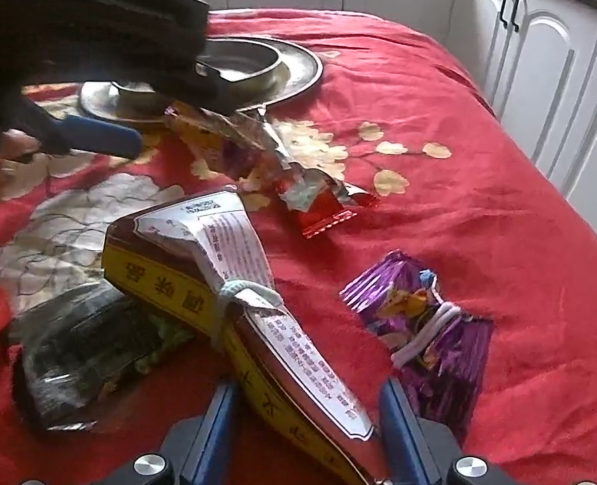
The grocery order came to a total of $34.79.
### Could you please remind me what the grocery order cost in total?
$34.79

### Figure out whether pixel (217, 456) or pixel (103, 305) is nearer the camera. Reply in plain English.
Should be pixel (217, 456).

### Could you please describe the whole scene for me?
Several packages, some closed with ties, lie on a table covered with a red cloth that has a pale floral pattern. Dark gripper parts show at the bottom and upper left. White cabinet doors can be seen in the background.

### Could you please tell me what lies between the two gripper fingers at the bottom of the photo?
A cardboard box with a tie around it

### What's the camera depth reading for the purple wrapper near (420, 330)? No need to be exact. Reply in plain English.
The camera is 5 in from the purple wrapper near (420, 330).

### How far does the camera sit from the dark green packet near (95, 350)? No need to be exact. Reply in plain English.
It's about 5 in away.

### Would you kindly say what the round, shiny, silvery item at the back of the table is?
A metal tray or plate

